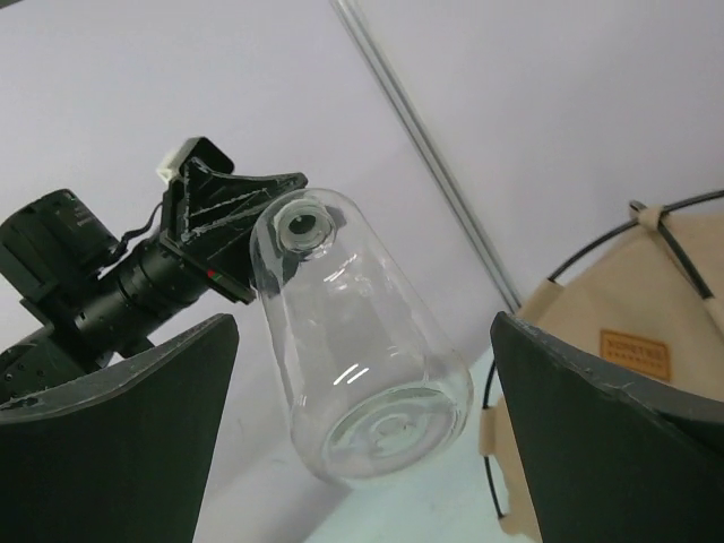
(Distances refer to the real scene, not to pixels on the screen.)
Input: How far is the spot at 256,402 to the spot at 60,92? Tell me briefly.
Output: Roughly 57.8 centimetres in a straight line.
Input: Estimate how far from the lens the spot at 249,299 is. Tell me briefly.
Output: It's roughly 31.0 centimetres from the lens.
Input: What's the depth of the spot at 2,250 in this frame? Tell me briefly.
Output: Depth: 30.4 centimetres.
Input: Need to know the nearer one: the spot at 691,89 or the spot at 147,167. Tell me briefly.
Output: The spot at 691,89 sits closer.
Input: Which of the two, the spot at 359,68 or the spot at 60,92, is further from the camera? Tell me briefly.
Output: the spot at 359,68
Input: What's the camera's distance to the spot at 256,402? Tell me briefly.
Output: The camera is 79.1 centimetres from the spot at 256,402.
